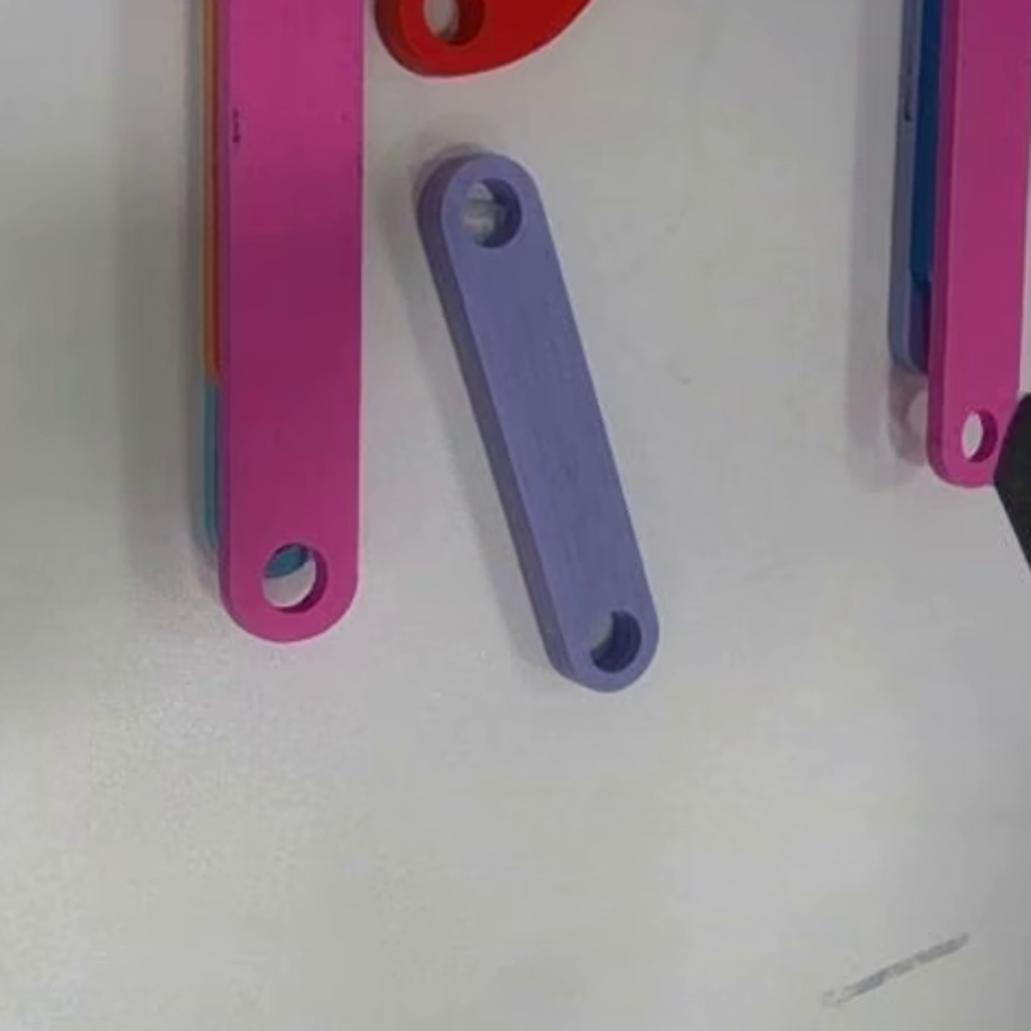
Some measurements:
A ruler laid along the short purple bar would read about 8.7 cm.
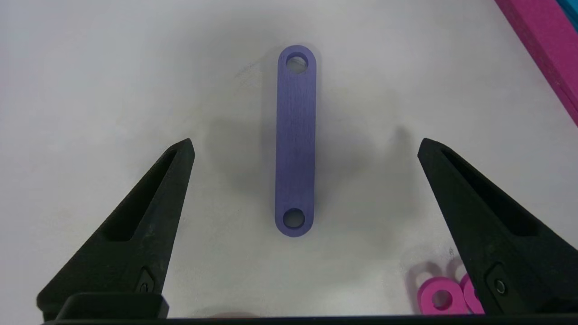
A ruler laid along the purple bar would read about 8.8 cm.
